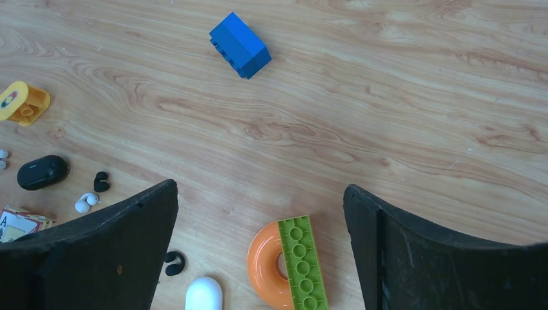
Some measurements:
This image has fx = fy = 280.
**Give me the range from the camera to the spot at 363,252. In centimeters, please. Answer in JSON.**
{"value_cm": 11.4}

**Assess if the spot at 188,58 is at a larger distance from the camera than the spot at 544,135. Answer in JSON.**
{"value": true}

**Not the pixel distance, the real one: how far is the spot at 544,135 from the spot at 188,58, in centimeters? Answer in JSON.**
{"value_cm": 40.1}

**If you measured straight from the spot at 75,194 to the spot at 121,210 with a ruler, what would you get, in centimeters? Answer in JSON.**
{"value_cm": 33.5}

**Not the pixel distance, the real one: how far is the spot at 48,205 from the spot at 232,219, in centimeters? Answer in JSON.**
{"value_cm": 26.5}

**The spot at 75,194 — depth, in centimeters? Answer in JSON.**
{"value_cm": 36.6}

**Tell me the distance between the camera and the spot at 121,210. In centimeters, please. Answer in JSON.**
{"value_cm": 10.3}

